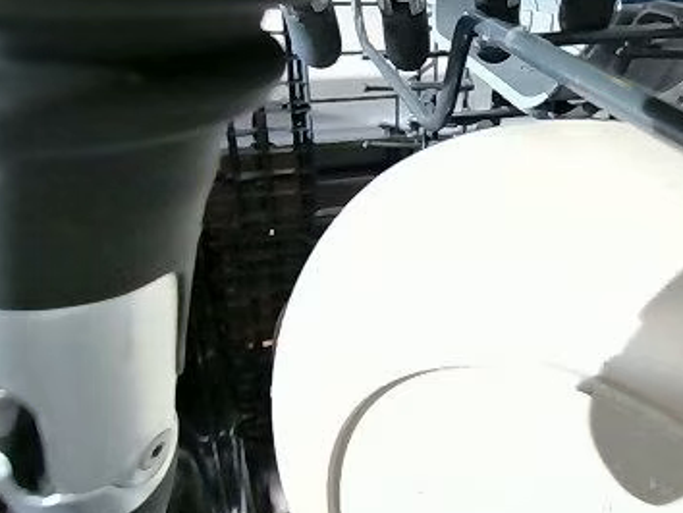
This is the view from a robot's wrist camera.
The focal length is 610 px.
1. What's the depth to point (43, 444)? Give it in mm. Number only.
81
2. Looking at this photo, would you say point (56, 425) is nearer to the camera than point (568, 363)? Write 1 for yes and 0 for no.
1
3. Distance, point (27, 255) to point (641, 139)? Give it in mm. Number only.
86
4. does the camera sit more than 190 millimetres from point (166, 384)
Write 1 for yes and 0 for no.
0
5. What depth does the camera see point (27, 255) at? Give it in mm. Number only.
65
6. distance from camera to point (641, 139)? Give it in mm. Number only.
92
7. How far does the camera sit from point (666, 369)? Give it in mm. Number only.
93
8. How far are point (666, 369) and point (568, 363) from each other? Give it in mm. Number only.
17
